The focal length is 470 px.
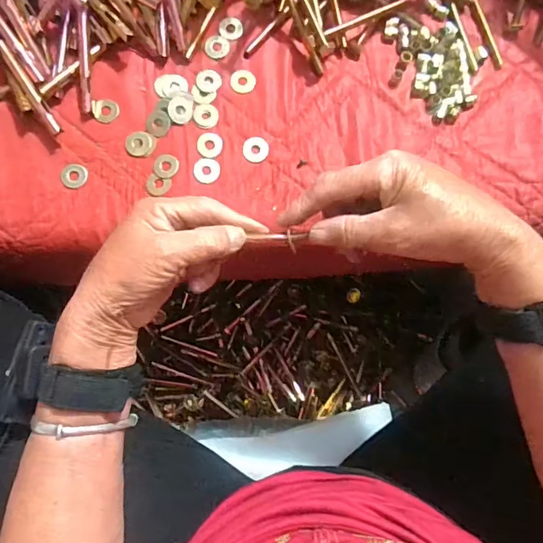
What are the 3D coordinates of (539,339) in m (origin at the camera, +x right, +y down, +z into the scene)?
(0.161, 0.041, 0.290)

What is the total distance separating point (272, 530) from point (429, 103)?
37.0 cm

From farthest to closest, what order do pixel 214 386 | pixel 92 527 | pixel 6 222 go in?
pixel 214 386
pixel 6 222
pixel 92 527

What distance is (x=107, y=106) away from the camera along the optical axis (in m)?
0.404

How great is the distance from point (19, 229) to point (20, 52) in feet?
0.474

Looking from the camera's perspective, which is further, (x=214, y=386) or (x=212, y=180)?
(x=214, y=386)

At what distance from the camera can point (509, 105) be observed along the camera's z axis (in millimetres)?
431

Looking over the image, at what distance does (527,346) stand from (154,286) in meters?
0.240

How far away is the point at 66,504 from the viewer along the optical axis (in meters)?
0.287

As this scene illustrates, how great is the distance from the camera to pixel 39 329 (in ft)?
1.067

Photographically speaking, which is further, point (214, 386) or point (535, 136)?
point (214, 386)

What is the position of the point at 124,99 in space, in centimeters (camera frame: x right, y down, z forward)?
(-12.8, -14.9, 40.6)

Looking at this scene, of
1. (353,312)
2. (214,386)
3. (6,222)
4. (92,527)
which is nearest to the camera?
(92,527)

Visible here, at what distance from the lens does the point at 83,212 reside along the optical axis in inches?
15.47

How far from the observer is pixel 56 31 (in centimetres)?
40.8

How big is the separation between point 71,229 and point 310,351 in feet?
1.195

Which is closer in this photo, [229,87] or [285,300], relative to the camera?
[229,87]

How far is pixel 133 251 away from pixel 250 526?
214 millimetres

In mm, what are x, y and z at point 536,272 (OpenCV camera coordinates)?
(156, 1, 284)

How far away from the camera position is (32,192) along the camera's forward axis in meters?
0.395

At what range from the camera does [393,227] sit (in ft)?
0.960

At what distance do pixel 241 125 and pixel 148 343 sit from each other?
14.59 inches

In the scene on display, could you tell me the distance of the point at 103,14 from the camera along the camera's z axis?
1.276ft
